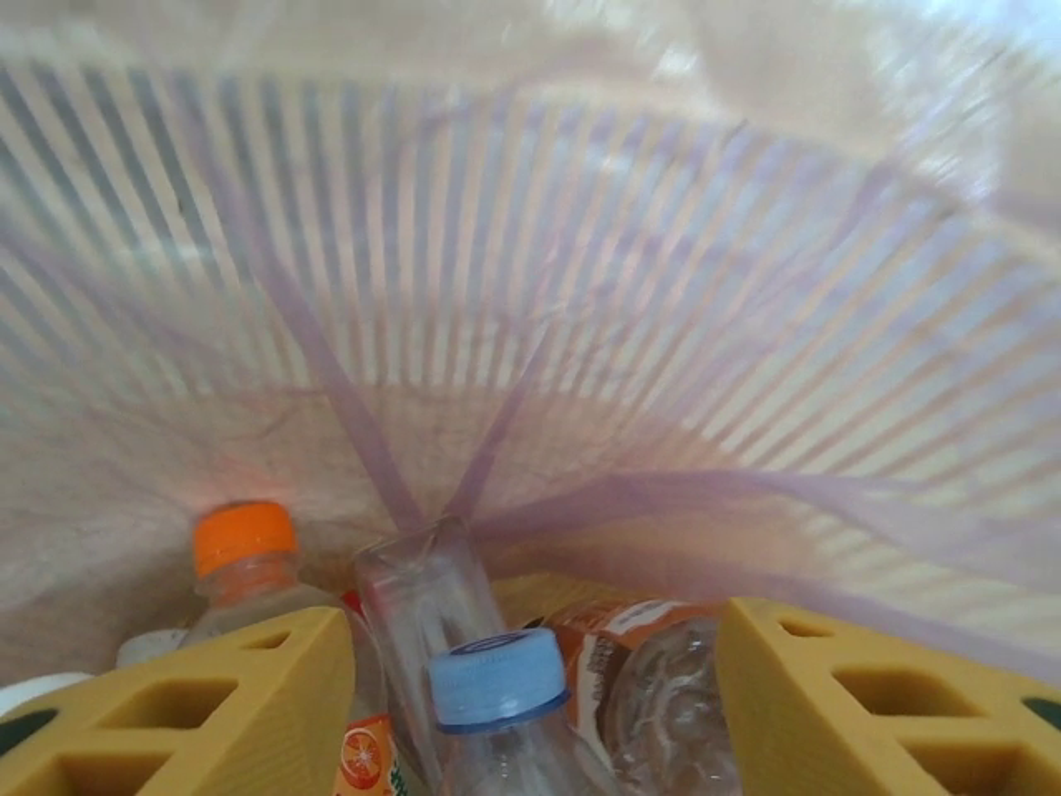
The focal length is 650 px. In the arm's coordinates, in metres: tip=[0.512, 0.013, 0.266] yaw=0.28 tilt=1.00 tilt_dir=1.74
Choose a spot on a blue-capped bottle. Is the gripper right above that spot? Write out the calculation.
Blue-capped bottle: at (499, 689)
Spot straight below the gripper: (483, 678)
Gap right in the picture ≈ 0.004 m
Gap up in the picture ≈ -0.002 m
Picture right, in the arm's axes = (cos(yaw), sin(yaw)) = (cos(0.28), sin(0.28)) = (0.961, 0.276)
Picture up, in the arm's axes = (-sin(yaw), cos(yaw)) = (-0.276, 0.961)
Move = gap right · picture right + gap up · picture up = 0.004 · (0.961, 0.276) + (-0.002) · (-0.276, 0.961) = (0.004, -0.001) m
Target = tip + move = (0.512, 0.013) + (0.004, -0.001) = (0.516, 0.012) m
Distance to move = √(0.004² + (-0.001)²) = 0.004 m
Lined up (within 0.02 m)? 0.004 < 0.02, so yes
